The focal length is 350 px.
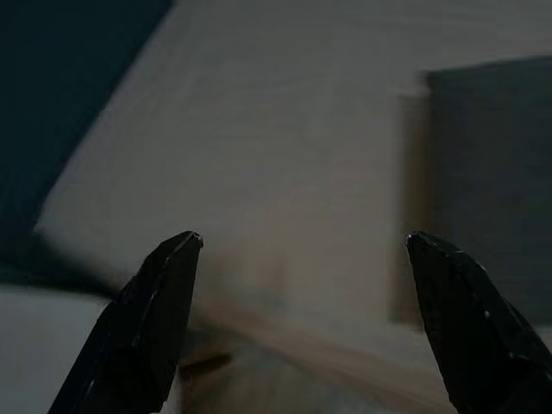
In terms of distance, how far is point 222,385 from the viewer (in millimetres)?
624

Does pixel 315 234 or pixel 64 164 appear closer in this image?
pixel 315 234

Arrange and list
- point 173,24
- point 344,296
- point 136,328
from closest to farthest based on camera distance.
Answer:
point 136,328 → point 344,296 → point 173,24

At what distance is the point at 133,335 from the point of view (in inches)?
2.67

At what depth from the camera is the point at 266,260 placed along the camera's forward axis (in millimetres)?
396

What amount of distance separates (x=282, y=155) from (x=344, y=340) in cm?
23.3

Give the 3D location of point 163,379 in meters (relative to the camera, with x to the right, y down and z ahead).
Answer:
(-0.026, 0.039, 0.078)

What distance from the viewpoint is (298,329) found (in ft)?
1.266

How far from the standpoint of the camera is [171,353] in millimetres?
84

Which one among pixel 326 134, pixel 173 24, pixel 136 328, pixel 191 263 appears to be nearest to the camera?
pixel 136 328

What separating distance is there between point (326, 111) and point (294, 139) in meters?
0.062

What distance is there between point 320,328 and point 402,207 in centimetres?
15.4

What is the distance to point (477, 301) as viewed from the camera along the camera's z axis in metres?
0.075

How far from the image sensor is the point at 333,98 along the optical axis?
492 mm

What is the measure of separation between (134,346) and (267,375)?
20.77 inches

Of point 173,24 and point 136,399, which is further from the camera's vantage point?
point 173,24

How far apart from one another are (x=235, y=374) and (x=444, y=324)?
583mm

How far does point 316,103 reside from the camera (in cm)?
49.3

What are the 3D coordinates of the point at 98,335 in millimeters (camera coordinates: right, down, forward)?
(-35, 26, 69)

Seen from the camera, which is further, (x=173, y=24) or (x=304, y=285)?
(x=173, y=24)

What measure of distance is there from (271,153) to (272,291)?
0.178m

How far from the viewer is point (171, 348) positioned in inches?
3.30

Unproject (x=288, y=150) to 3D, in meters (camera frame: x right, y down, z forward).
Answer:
(0.013, -0.071, 0.458)
